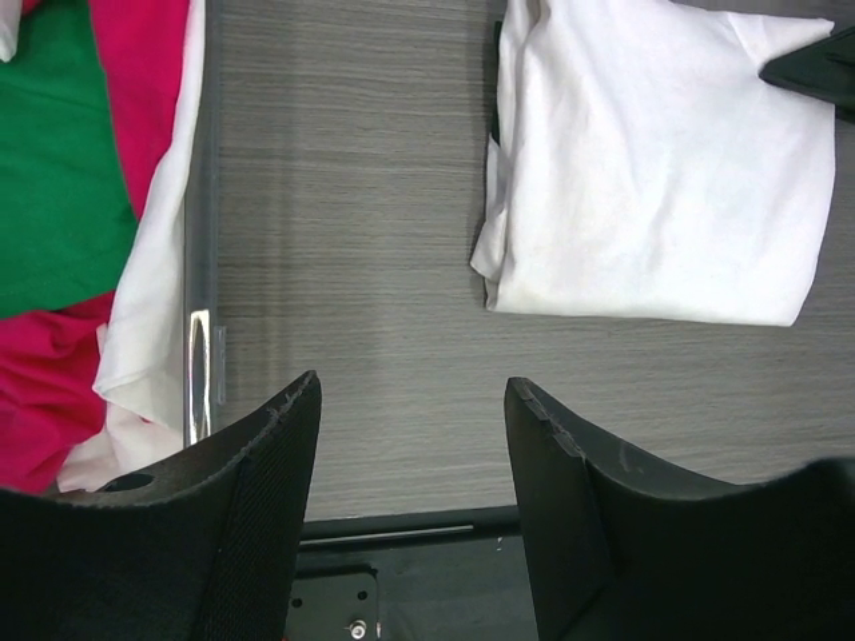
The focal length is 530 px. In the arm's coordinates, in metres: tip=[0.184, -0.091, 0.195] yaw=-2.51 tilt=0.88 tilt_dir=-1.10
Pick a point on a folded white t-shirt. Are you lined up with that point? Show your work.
Folded white t-shirt: at (655, 174)
Where the gripper would land, going straight down: (361, 349)
Error right in the image ≈ 0.178 m
Error up in the image ≈ 0.110 m
Image right, in the arm's axes = (cos(yaw), sin(yaw)) = (cos(-2.51), sin(-2.51)) = (-0.807, -0.590)
Image up, in the arm's axes = (-sin(yaw), cos(yaw)) = (0.590, -0.807)
Move = error right × image right + error up × image up = 0.178 × (-0.807, -0.590) + 0.110 × (0.590, -0.807) = (-0.079, -0.194) m
Target = tip + move = (0.184, -0.091) + (-0.079, -0.194) = (0.105, -0.285) m
Length of the move = √((-0.079)² + (-0.194)²) = 0.209 m
Lined up (within 0.02 m)? 0.209 ≥ 0.02, so no
